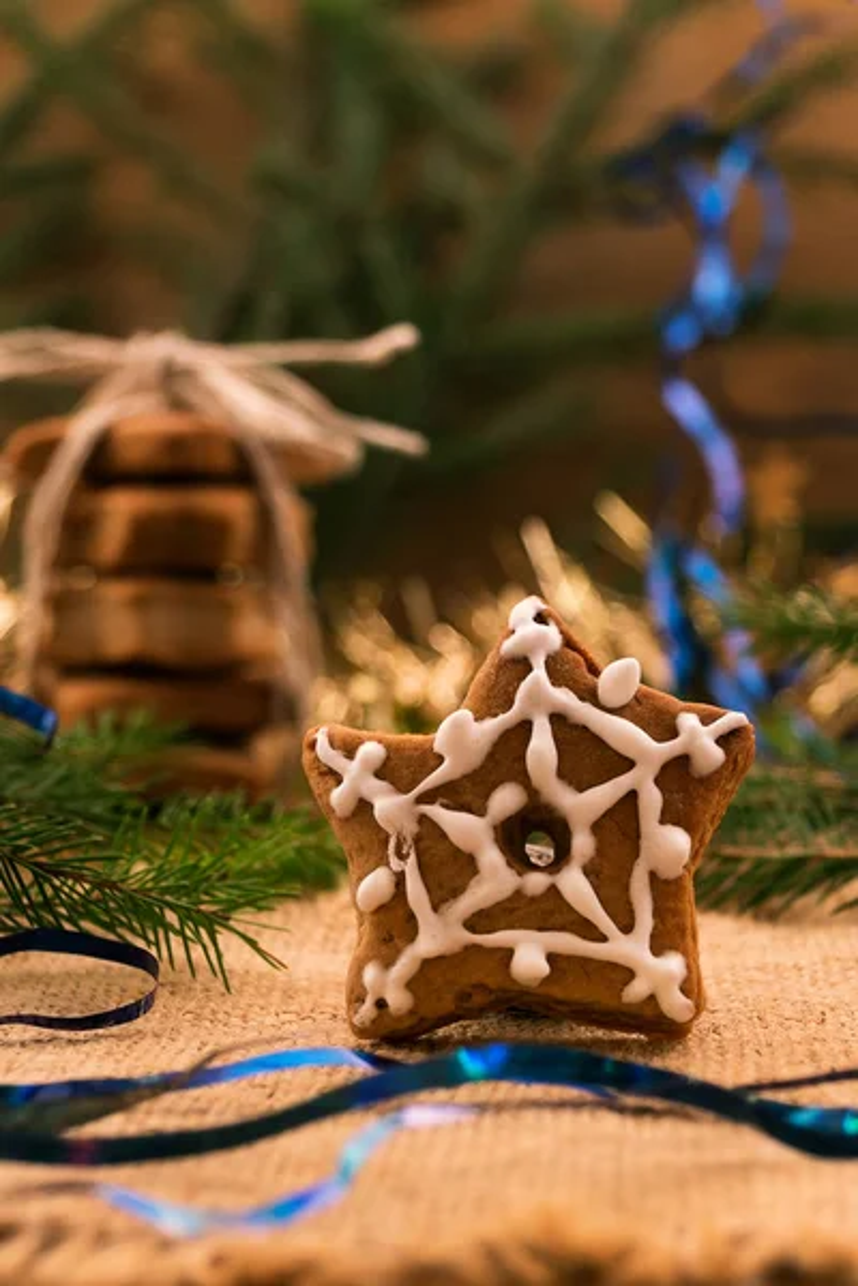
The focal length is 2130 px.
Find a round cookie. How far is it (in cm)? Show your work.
Pixel: (174, 530)
Opposite edges: (63, 532), (309, 526)
Apparent size = √((309 - 63)² + (532 - 526)²) = 246 px
Actual size ≈ 5.7 cm
Depth = focal length × actual size / apparent size = 2130 × 5.7 / 246 = 49.4 cm
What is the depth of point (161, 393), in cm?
51.6
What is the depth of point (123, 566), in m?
0.492
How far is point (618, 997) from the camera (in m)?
0.311
